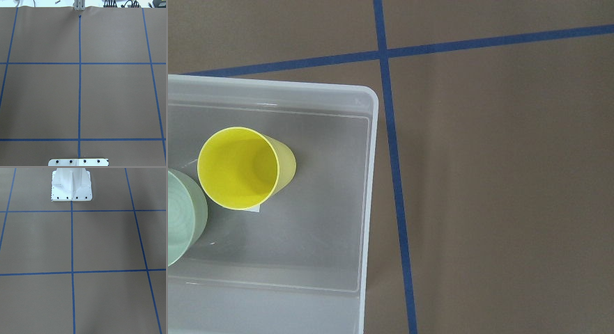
does the bowl near x=178, y=216 exceed 96 cm in distance from the camera
(yes/no)
=> No.
How far is the spot at x=539, y=206 to the bowl near x=178, y=216, in centimeters?
=> 42.5 cm.
What's the distance from my viewpoint to the spot at x=358, y=63, in centimeters?
=> 37.2 cm.
Camera distance of the cup near x=237, y=168, in centimeters?
=> 34.9 cm.
What is the distance between the camera and the spot at x=425, y=186, in centimeters?
=> 37.7 cm.
Report the depth value at the spot at x=539, y=206. Give it in centimeters.
=> 37.5 cm.
Could you estimate how far the spot at x=597, y=180 is from the camera, in centimeters?
=> 37.2 cm.
Are the camera and the spot at x=424, y=255 separated by more than 60 cm? (yes/no)
=> No.
